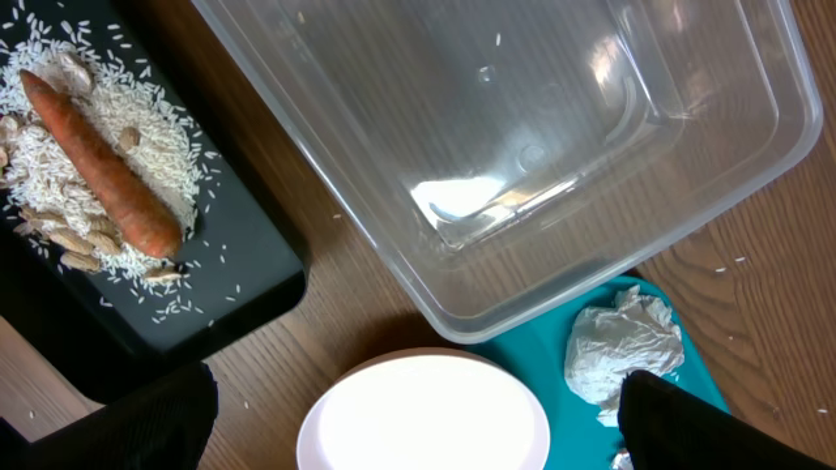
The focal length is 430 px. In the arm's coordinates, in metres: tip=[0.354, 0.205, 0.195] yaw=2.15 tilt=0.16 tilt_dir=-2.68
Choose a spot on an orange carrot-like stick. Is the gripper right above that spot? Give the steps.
Orange carrot-like stick: pixel (140, 214)
Where the gripper would land: (412, 200)
Offset right in the picture ~ -0.169 m
Offset up in the picture ~ -0.005 m
Picture right, in the arm's axes = (cos(yaw), sin(yaw)) = (cos(2.15), sin(2.15)) = (-0.547, 0.837)
Picture up, in the arm's axes = (-sin(yaw), cos(yaw)) = (-0.837, -0.547)
Move = offset right * picture right + offset up * picture up = -0.169 * (-0.547, 0.837) + (-0.005) * (-0.837, -0.547) = (0.097, -0.139) m
Goal = tip + move = (0.354, 0.205) + (0.097, -0.139) = (0.451, 0.066) m
Length of the move = sqrt(0.097**2 + (-0.139)**2) = 0.169 m
Lined up (within 0.02 m)? 0.169 >= 0.02, so no
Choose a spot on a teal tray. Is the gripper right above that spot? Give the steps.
Teal tray: pixel (527, 350)
Where the gripper would land: (412, 200)
Offset right in the picture ~ 0.088 m
Offset up in the picture ~ -0.115 m
Picture right, in the arm's axes = (cos(yaw), sin(yaw)) = (cos(2.15), sin(2.15)) = (-0.547, 0.837)
Picture up, in the arm's axes = (-sin(yaw), cos(yaw)) = (-0.837, -0.547)
Move = offset right * picture right + offset up * picture up = 0.088 * (-0.547, 0.837) + (-0.115) * (-0.837, -0.547) = (0.048, 0.137) m
Goal = tip + move = (0.354, 0.205) + (0.048, 0.137) = (0.402, 0.342) m
Length of the move = sqrt(0.048**2 + 0.137**2) = 0.145 m
Lined up (within 0.02 m)? 0.145 >= 0.02, so no
